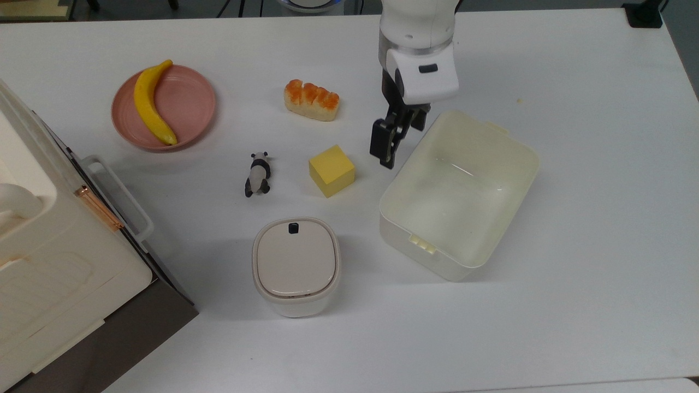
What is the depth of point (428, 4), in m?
0.502
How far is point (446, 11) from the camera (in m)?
0.519
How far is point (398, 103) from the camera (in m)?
0.632
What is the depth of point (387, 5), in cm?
52.8
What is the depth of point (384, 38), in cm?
56.3
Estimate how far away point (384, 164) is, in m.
0.715
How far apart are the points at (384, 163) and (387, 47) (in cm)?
19.1
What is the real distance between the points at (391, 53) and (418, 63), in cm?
3.4
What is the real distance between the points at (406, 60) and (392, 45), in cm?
2.3
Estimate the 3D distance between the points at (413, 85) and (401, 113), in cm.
10.4
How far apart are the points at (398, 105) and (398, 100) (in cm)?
0.7
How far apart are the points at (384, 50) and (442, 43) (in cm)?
6.7
